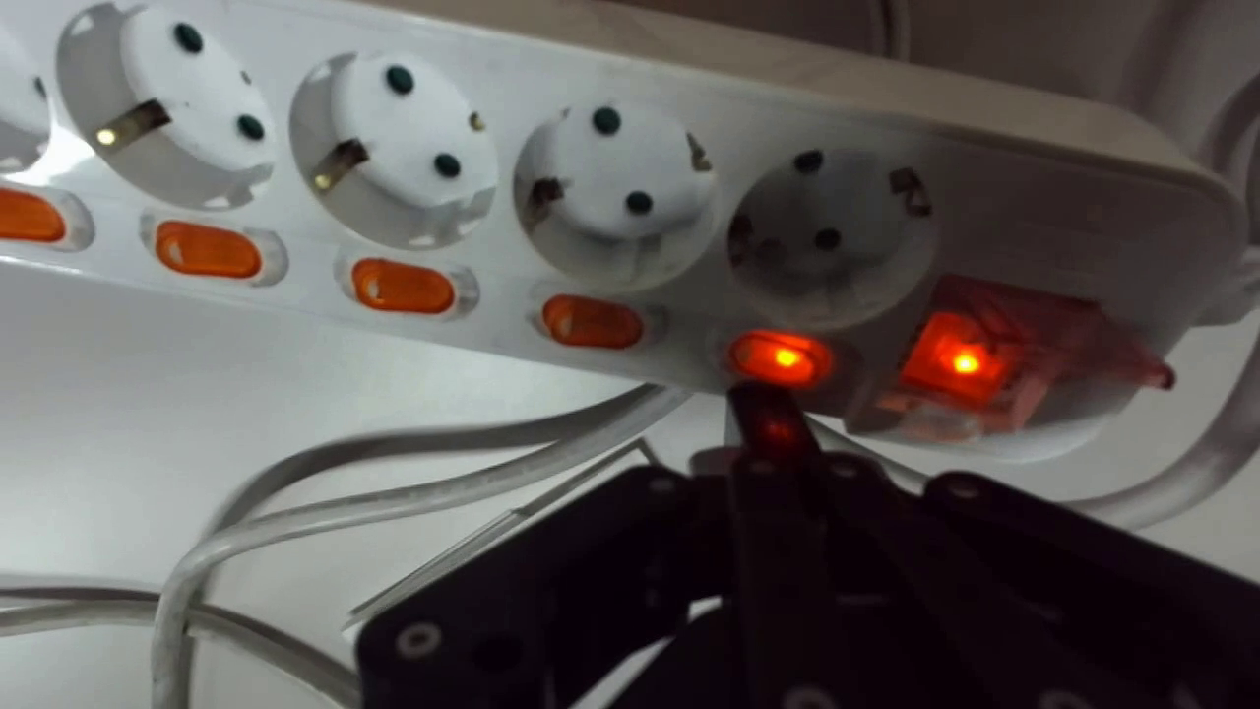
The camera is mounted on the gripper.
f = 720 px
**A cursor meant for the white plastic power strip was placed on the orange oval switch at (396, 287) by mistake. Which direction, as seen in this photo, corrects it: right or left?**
right

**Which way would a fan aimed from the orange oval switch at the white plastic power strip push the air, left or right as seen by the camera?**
right

